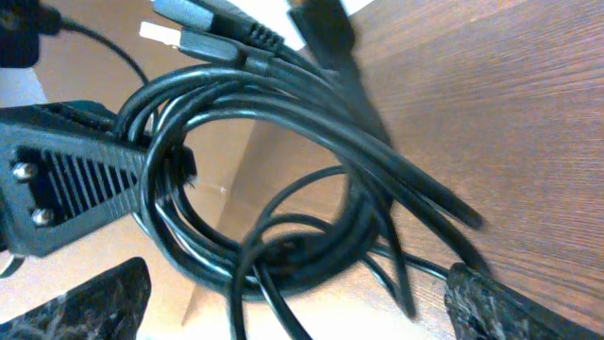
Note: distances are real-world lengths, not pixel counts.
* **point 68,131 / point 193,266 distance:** 74 mm.
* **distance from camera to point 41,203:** 126 mm.
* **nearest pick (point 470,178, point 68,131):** Point 68,131.
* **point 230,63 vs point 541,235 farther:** Point 541,235.
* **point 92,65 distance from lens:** 704 mm.
